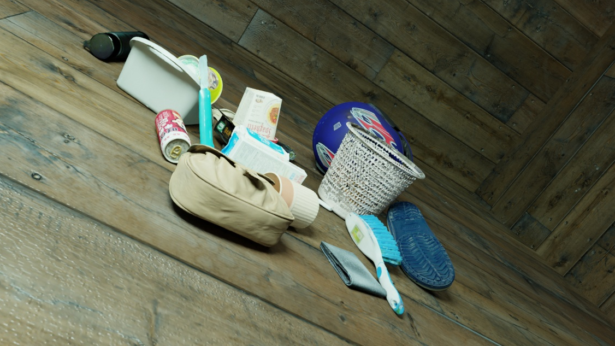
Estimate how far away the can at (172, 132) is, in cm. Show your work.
Opposite edges: (160, 111), (177, 162)
True size parallel to the image plane ≈ 10.0 cm
Size in pixels = sqrt((177 - 160)^2 + (162 - 111)^2) = 54 px
Focal length ≈ 500 px
Distance = focal length * true size / size in pixels = 500 * 10.0 / 54 = 92.6 cm
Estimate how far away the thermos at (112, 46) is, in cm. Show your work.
Opposite edges: (86, 40), (148, 38)
True size parallel to the image plane ≈ 15.9 cm
Size in pixels = sqrt((148 - 86)^2 + (40 - 38)^2) = 62 px
Distance = focal length * true size / size in pixels = 500 * 15.9 / 62 = 128.2 cm
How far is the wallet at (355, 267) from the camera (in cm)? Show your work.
Opposite edges: (321, 242), (386, 295)
True size parallel to the image plane ≈ 15.6 cm
Size in pixels = sqrt((386 - 321)^2 + (295 - 242)^2) = 84 px
Distance = focal length * true size / size in pixels = 500 * 15.6 / 84 = 92.9 cm
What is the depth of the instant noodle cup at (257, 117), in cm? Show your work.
Opposite edges: (238, 104), (278, 120)
True size parallel to the image plane ≈ 10.6 cm
Size in pixels = sqrt((278 - 238)^2 + (120 - 104)^2) = 43 px
Distance = focal length * true size / size in pixels = 500 * 10.6 / 43 = 123.3 cm
